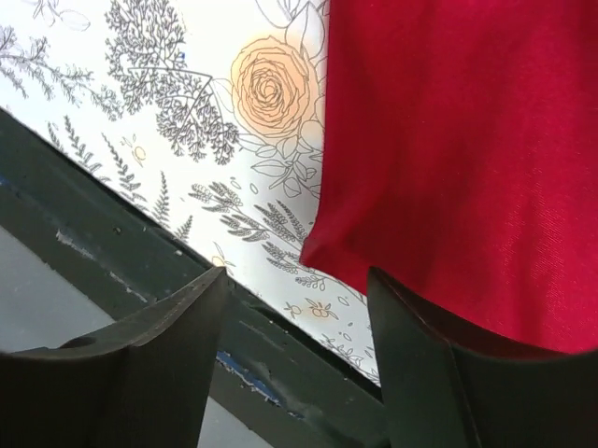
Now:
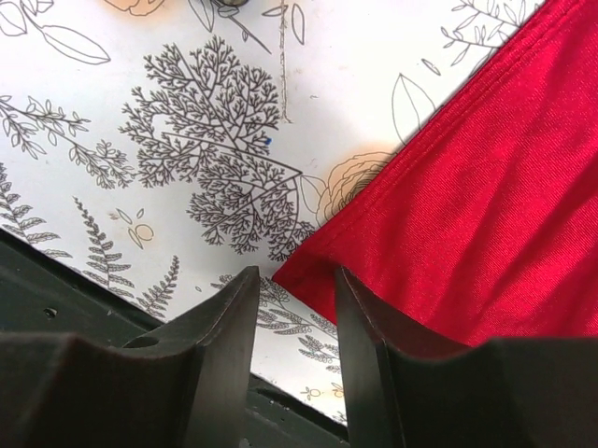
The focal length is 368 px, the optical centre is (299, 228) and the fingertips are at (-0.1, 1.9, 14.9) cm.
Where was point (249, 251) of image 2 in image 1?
[201, 158]
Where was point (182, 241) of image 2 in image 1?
[161, 156]
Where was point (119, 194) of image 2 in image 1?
[120, 124]
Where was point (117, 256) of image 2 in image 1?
[132, 176]
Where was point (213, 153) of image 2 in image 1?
[157, 76]
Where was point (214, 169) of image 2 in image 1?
[161, 89]
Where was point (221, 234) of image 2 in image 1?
[181, 146]
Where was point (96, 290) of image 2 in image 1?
[131, 208]
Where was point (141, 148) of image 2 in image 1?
[121, 85]
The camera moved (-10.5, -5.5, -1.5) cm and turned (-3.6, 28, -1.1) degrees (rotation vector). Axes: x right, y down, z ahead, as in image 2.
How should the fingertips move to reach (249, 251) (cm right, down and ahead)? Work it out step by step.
In image 1: (201, 158)
Lens distortion: small
Without the rotation = (201, 158) rotated by (3.6, -28, 1.1) degrees = (-45, 102)
Parallax in x = -45 − 249 = -294 px
Pixels from centre = -45 − 299 = -344 px
Depth = (focal length × move right − pixels from centre × move ahead) / parallax = (368 × (-10.5) − (-344) × (-1.5)) / (-294) = (-3864 − 516) / (-294) = -4380 / (-294) = 14.9 cm
Right of the camera = (x − centre x) × depth / focal length = (249 − 299) × 14.9 / 368 = -2.0 cm
Down from the camera = (y − centre y) × depth / focal length = (251 − 228) × 14.9 / 368 = 0.9 cm
From the fingertips = (right, down, depth) − fingertips = (-2.0, 0.9, 14.9) − (-0.1, 1.9, 14.9) = (-1.9, -1.0, 0.0) cm
Between the fingers? maybe
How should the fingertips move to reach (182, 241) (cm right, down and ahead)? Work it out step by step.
In image 1: (161, 156)
Lens distortion: small
Without the rotation = (161, 156) rotated by (3.6, -28, 1.1) degrees = (-122, 89)
Parallax in x = -122 − 182 = -304 px
Pixels from centre = -122 − 299 = -421 px
Depth = (focal length × move right − pixels from centre × move ahead) / parallax = (368 × (-10.5) − (-421) × (-1.5)) / (-304) = (-3864 − 631.5) / (-304) = -4495.5 / (-304) = 14.8 cm
Right of the camera = (x − centre x) × depth / focal length = (182 − 299) × 14.8 / 368 = -4.7 cm
Down from the camera = (y − centre y) × depth / focal length = (241 − 228) × 14.8 / 368 = 0.5 cm
From the fingertips = (right, down, depth) − fingertips = (-4.7, 0.5, 14.8) − (-0.1, 1.9, 14.9) = (-4.6, -1.4, -0.1) cm
Between the fingers? maybe
